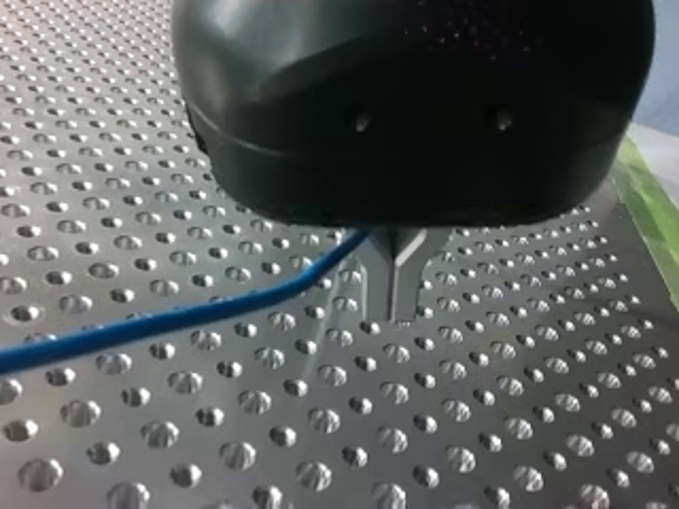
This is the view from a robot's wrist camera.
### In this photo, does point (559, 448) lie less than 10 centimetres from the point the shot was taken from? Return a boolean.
false

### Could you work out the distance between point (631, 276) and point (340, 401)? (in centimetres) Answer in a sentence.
The actual distance between point (631, 276) and point (340, 401) is close to 19.7 centimetres.

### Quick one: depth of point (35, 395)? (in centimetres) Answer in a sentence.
Point (35, 395) sits 16.0 centimetres from the camera.

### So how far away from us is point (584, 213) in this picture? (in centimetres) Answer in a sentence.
The depth of point (584, 213) is 37.8 centimetres.

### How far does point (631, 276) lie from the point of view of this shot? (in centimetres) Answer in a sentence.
In camera coordinates, point (631, 276) has a depth of 31.8 centimetres.

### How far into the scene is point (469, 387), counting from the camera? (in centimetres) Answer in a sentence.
The range from the camera to point (469, 387) is 20.9 centimetres.

